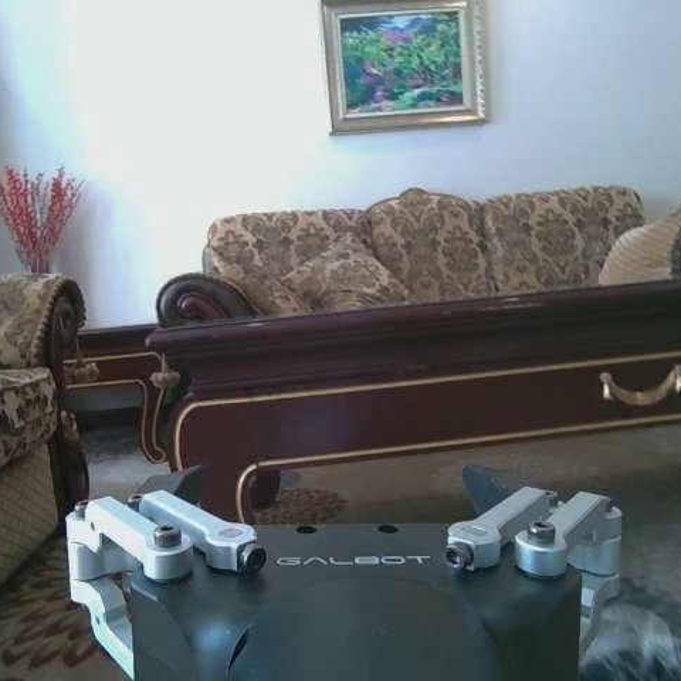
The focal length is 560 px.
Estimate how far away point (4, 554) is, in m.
1.090
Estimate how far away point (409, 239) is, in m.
2.564
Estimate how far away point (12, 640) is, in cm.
96.0
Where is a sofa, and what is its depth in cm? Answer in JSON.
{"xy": [432, 248], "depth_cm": 255.9}
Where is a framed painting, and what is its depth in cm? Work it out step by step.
Location: (403, 64)
Opposite edges: (327, 67), (486, 60)
Span in the image = sqrt((486 - 327)**2 + (67 - 60)**2) = 159 px
True span ~ 80.5 cm
Depth = focal length * true span / span in the image = 560 * 80.5 / 159 = 283.5 cm
